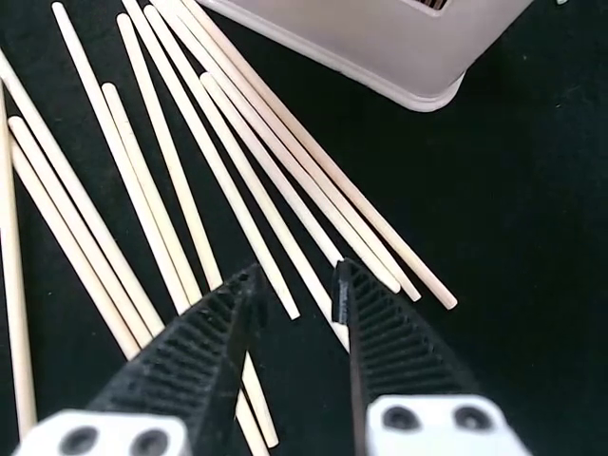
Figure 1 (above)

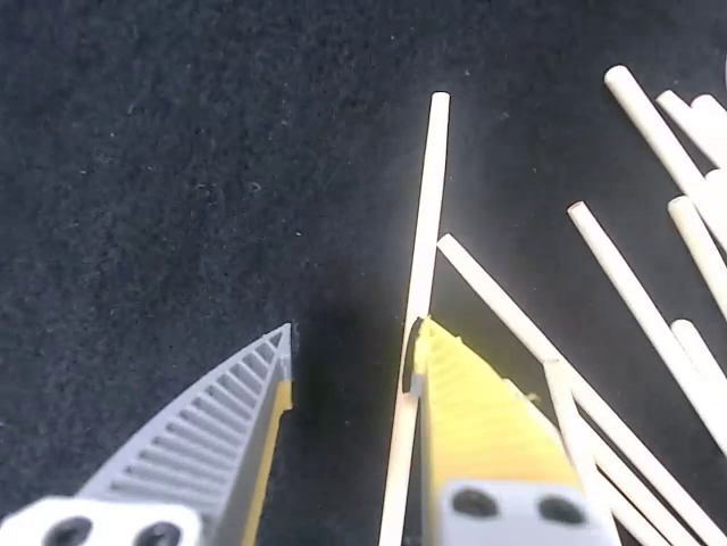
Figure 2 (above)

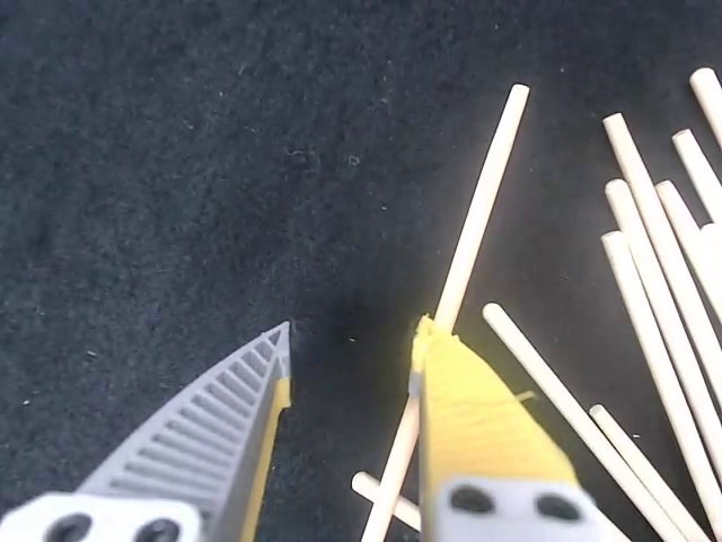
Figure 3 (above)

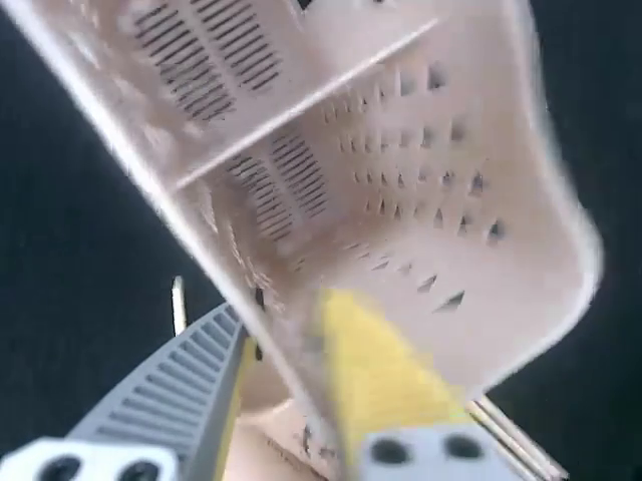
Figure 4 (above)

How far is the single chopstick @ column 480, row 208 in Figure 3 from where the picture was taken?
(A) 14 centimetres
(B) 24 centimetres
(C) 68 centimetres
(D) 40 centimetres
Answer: (A) 14 centimetres
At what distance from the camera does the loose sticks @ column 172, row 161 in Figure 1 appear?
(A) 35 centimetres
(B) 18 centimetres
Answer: (B) 18 centimetres
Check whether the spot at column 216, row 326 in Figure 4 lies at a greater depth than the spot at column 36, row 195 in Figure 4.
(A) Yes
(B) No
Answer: (B) No
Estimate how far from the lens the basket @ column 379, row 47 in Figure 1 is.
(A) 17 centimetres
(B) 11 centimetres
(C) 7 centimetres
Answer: (A) 17 centimetres
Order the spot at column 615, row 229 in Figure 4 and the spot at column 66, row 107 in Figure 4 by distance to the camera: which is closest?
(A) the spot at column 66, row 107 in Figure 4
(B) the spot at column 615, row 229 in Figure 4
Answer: (A) the spot at column 66, row 107 in Figure 4
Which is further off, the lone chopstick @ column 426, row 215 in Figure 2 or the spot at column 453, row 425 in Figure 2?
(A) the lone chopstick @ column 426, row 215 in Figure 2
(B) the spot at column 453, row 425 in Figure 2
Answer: (A) the lone chopstick @ column 426, row 215 in Figure 2
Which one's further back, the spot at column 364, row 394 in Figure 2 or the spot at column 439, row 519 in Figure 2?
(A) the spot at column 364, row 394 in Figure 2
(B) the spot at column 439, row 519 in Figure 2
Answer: (A) the spot at column 364, row 394 in Figure 2
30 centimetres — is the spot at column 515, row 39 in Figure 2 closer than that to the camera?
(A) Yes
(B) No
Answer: (A) Yes
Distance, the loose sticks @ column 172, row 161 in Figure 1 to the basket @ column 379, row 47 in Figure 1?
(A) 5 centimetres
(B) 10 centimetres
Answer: (B) 10 centimetres
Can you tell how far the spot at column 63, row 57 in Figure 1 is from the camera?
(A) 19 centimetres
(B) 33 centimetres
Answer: (A) 19 centimetres
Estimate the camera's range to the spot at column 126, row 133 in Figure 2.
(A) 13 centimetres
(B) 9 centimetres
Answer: (A) 13 centimetres
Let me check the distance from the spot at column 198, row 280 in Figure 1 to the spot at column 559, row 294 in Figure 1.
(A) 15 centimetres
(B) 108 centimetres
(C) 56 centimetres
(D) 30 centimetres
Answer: (A) 15 centimetres
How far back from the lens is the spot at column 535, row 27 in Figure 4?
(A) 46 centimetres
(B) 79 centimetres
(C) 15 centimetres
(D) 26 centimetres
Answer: (D) 26 centimetres
